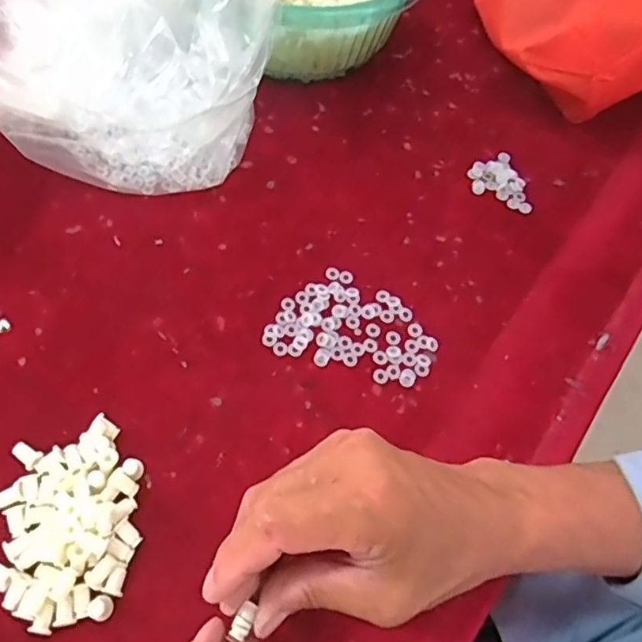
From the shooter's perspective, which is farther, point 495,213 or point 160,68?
point 495,213

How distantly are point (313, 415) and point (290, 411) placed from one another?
14mm

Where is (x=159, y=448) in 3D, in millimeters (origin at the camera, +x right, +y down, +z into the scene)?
(-97, 75, 335)

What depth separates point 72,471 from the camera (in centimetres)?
31.5

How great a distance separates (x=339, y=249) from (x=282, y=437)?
141mm

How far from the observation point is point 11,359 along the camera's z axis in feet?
1.127

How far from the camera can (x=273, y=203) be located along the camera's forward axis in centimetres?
41.9

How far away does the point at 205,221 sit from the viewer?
401 mm

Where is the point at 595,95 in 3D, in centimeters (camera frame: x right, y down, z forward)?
(21.4, -17.8, 45.4)

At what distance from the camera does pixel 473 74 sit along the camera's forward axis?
1.637 ft

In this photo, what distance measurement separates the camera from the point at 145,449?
334 mm

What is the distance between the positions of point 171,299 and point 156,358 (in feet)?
0.141

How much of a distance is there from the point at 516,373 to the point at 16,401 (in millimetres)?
318

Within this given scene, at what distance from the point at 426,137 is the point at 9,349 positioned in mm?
352

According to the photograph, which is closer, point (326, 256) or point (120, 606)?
point (120, 606)

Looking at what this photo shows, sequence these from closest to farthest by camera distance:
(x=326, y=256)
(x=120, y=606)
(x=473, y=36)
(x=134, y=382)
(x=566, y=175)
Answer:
(x=120, y=606), (x=134, y=382), (x=326, y=256), (x=566, y=175), (x=473, y=36)

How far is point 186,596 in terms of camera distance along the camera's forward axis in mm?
306

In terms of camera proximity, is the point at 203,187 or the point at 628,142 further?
the point at 628,142

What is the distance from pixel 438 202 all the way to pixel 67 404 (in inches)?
11.79

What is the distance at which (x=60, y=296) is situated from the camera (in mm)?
364

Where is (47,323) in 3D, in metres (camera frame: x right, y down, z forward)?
(-0.180, 0.002, 0.356)

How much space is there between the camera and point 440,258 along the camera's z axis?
1.375ft

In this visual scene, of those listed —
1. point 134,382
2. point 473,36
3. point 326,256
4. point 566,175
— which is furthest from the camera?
point 473,36
